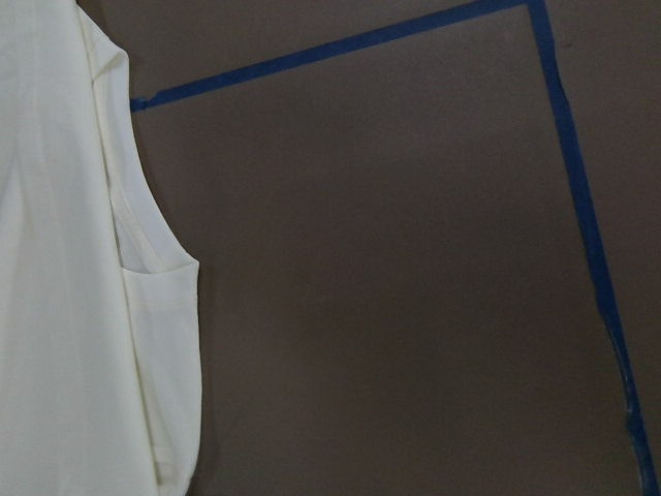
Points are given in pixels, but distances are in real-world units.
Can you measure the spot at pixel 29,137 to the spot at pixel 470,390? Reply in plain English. The spot at pixel 470,390 lies at a distance from the spot at pixel 29,137 of about 13.9 inches.
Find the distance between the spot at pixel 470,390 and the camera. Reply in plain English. The camera sees the spot at pixel 470,390 at a depth of 10.9 inches.
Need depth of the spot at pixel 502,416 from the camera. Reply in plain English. The spot at pixel 502,416 appears at a camera distance of 10.7 inches.
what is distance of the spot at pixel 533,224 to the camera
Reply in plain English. From the look of it, the spot at pixel 533,224 is 10.9 inches from the camera.
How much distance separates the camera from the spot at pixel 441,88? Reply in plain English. Relative to the camera, the spot at pixel 441,88 sits at a depth of 11.7 inches.
